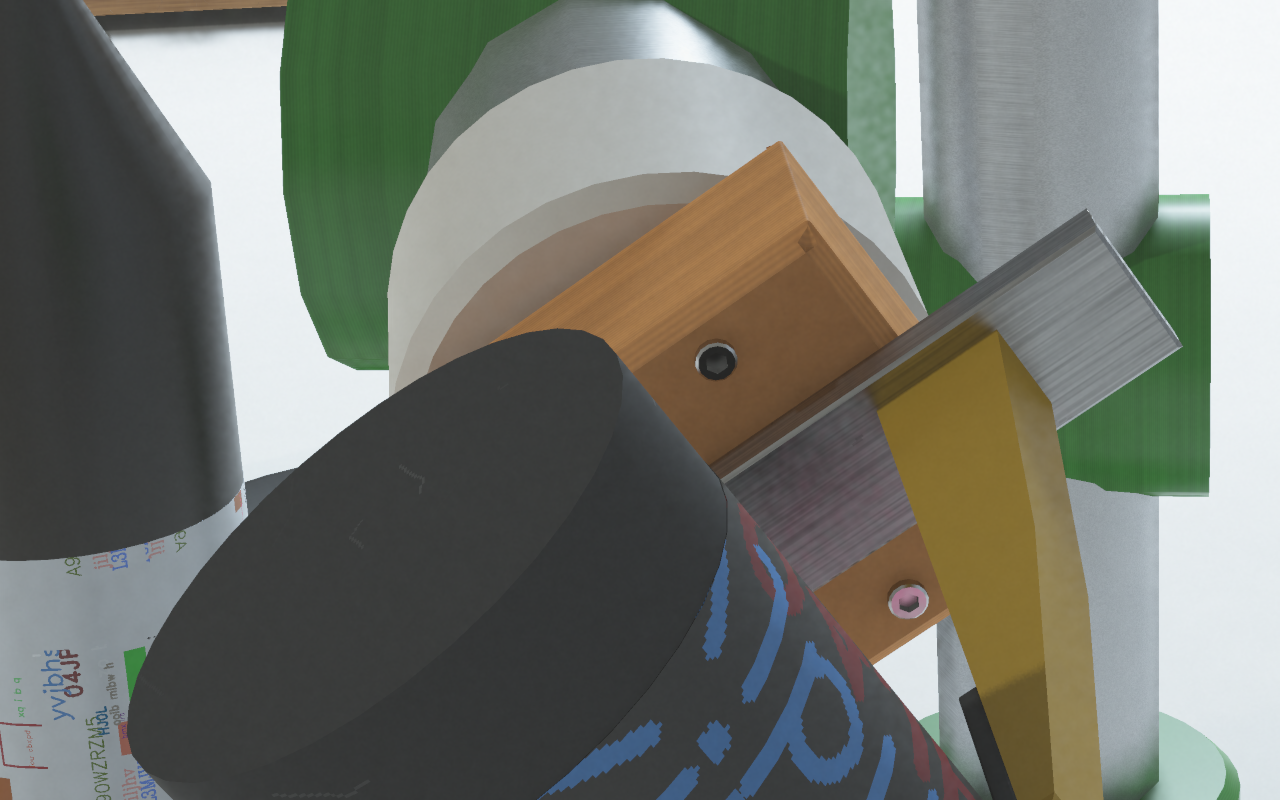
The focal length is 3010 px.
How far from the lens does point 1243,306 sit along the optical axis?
1347 millimetres

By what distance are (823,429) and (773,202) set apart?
2.8 cm

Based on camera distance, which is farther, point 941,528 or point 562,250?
point 562,250

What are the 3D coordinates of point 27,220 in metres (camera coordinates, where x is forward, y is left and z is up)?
(0.706, 0.143, 0.042)

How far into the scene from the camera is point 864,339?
35.1 cm

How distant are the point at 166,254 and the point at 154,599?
0.086m

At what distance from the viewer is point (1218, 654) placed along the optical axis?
1005 mm

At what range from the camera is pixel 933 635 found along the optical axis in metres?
1.032

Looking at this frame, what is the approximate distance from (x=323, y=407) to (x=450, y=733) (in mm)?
1064

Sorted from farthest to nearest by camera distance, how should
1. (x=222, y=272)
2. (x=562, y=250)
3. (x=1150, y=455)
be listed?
(x=222, y=272), (x=1150, y=455), (x=562, y=250)

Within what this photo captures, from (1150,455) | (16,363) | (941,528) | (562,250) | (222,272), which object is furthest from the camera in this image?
(222,272)

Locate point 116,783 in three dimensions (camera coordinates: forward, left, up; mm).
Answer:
(752, 131, -96)

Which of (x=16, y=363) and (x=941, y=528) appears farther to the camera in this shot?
(x=16, y=363)

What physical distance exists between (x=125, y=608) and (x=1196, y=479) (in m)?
0.278

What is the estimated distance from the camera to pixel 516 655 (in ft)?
0.768

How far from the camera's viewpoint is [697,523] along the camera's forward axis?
0.248 meters

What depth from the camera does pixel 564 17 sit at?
0.453 meters

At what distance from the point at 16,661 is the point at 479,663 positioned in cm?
52.8

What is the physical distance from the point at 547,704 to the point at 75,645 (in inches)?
20.49

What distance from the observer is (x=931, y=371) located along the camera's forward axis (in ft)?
1.138

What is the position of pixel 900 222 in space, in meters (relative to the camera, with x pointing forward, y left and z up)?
(0.798, -0.069, 0.047)

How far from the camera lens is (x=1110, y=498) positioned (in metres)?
0.800

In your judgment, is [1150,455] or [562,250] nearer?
[562,250]
